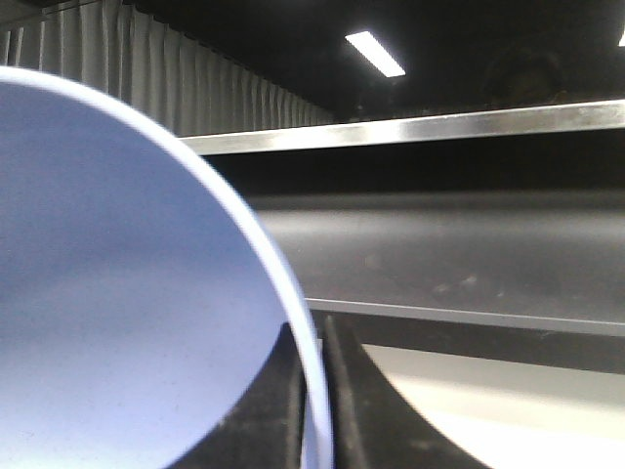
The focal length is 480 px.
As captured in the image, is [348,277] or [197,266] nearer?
[197,266]

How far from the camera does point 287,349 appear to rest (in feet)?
0.32

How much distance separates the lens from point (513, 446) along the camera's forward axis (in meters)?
0.32

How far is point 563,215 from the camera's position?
11.99 inches

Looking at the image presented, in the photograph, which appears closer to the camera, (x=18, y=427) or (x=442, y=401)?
(x=18, y=427)

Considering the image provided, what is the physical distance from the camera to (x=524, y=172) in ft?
1.03

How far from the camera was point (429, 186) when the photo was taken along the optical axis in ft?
1.12

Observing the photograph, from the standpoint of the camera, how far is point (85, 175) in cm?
13.5

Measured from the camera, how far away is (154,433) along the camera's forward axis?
15.0 centimetres

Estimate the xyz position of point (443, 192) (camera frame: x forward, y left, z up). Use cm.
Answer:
(33.5, -8.9, 2.2)

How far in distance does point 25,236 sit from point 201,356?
6.4 cm

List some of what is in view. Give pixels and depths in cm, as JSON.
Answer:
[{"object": "periwinkle-blue bowl", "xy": [127, 293], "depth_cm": 15.1}]

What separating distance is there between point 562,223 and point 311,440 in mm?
262

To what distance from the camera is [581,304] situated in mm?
279

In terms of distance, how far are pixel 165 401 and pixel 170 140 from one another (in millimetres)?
89

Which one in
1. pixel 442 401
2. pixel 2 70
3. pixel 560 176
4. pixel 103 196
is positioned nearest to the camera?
pixel 2 70

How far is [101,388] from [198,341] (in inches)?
1.40

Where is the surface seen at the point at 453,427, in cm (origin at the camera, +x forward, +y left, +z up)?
(33.7, -9.6, -14.2)
